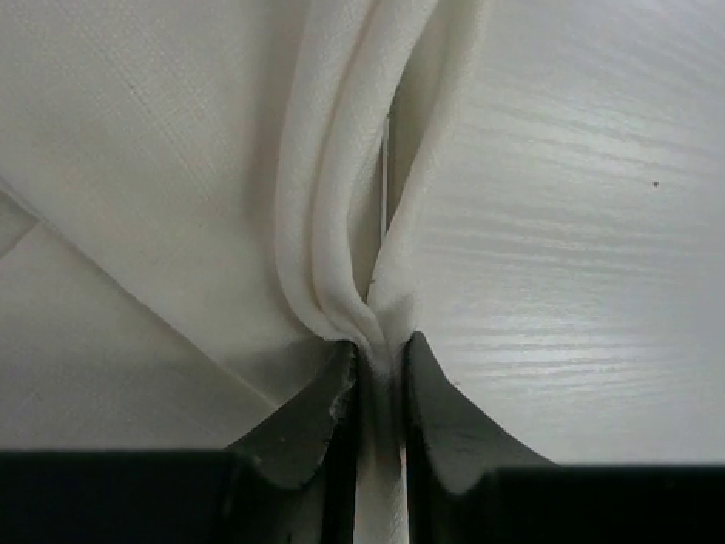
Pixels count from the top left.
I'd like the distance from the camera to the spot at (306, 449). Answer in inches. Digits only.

3.2

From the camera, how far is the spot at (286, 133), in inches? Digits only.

5.2

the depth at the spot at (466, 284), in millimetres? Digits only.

167

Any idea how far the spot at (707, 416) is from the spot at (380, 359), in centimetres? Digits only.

17.2

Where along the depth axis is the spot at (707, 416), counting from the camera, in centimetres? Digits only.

24.1

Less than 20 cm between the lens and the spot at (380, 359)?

Yes.

